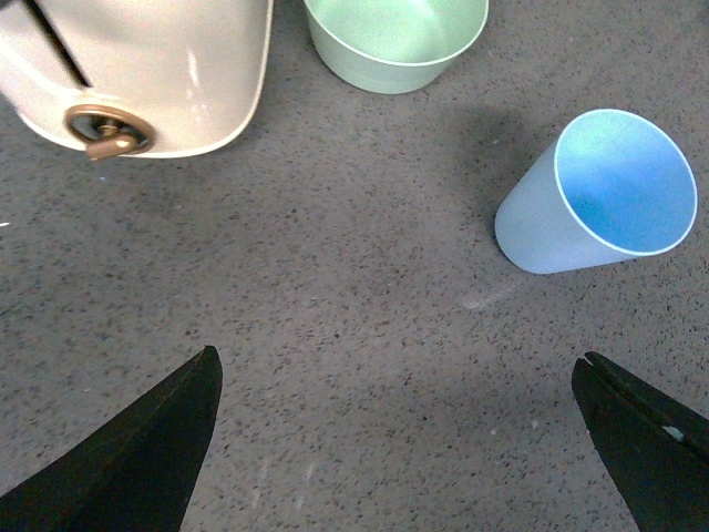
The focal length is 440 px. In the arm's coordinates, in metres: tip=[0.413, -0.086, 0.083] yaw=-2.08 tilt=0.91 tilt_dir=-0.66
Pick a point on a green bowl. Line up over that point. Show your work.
Green bowl: at (388, 47)
Where the gripper would land: (308, 409)
Offset right in the picture ≈ 0.038 m
Offset up in the picture ≈ 0.243 m
Picture right, in the arm's axes = (cos(yaw), sin(yaw)) = (cos(-2.08), sin(-2.08)) = (-0.487, -0.873)
Picture up, in the arm's axes = (-sin(yaw), cos(yaw)) = (0.873, -0.487)
Move = offset right × picture right + offset up × picture up = 0.038 × (-0.487, -0.873) + 0.243 × (0.873, -0.487) = (0.194, -0.152) m
Goal = tip + move = (0.413, -0.086) + (0.194, -0.152) = (0.607, -0.238) m
Distance to move = √(0.194² + (-0.152)²) = 0.246 m
Lined up before the move (within 0.02 m)? 0.246 ≥ 0.02, so no
